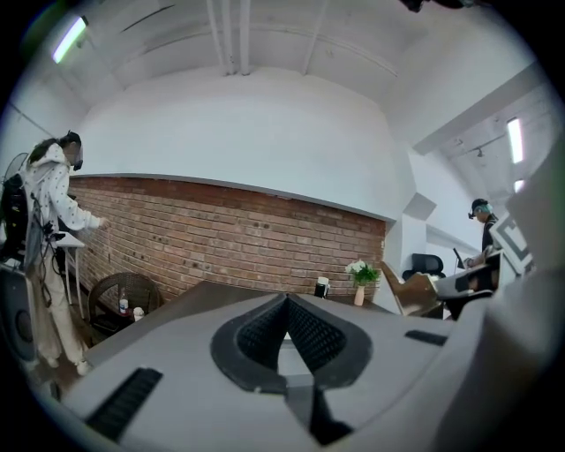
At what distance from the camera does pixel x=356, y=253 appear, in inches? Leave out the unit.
39.4

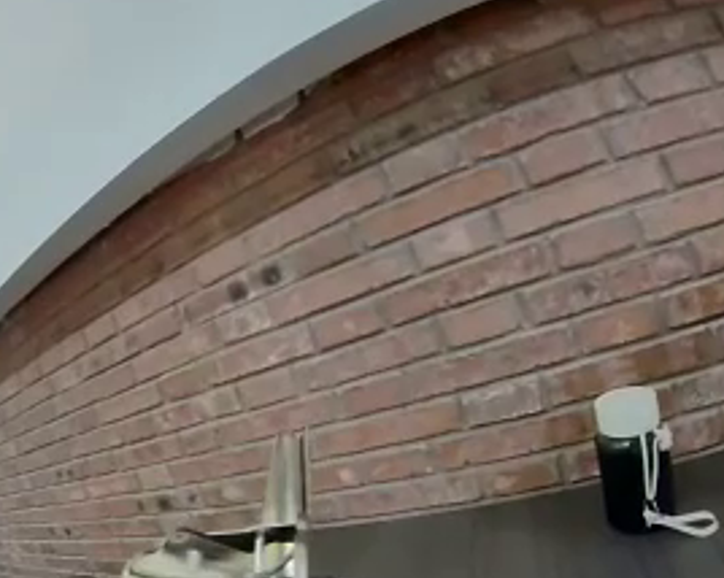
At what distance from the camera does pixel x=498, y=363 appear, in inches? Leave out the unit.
22.0

